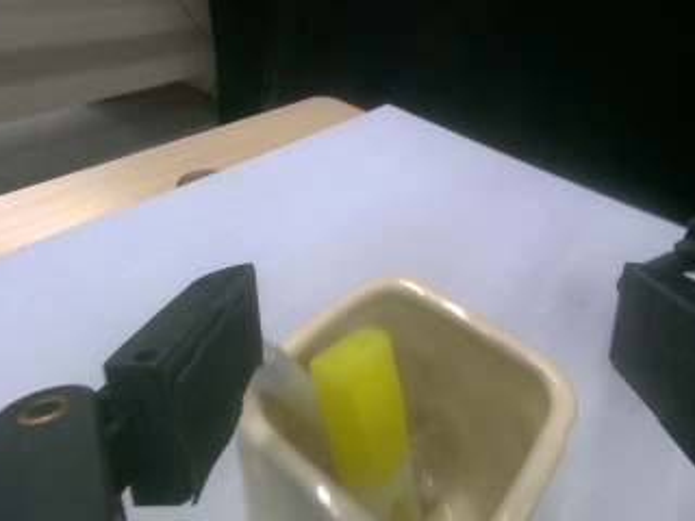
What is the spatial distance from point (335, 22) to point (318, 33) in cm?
10.0

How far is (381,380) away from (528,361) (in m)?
0.052

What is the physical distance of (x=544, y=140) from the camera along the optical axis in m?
0.821

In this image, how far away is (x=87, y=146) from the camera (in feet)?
5.604

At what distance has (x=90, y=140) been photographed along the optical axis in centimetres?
174.1

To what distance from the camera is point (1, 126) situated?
1.734m

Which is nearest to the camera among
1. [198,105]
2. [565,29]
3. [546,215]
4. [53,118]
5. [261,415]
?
[261,415]

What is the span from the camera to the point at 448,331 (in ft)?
0.536

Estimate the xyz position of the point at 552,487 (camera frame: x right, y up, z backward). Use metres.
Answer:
(0.101, -0.112, -0.223)

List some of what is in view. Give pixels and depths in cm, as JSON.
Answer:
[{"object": "yellow block", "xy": [363, 409], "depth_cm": 12.4}]

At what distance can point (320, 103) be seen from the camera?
60.6 centimetres

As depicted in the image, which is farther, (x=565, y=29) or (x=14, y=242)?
(x=565, y=29)

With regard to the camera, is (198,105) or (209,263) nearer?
(209,263)

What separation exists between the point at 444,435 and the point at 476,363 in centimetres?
4.7

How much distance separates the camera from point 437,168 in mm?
463

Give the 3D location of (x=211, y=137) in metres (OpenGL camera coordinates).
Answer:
(-0.140, 0.128, -0.507)

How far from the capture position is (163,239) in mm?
342

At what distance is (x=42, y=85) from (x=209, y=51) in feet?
1.812
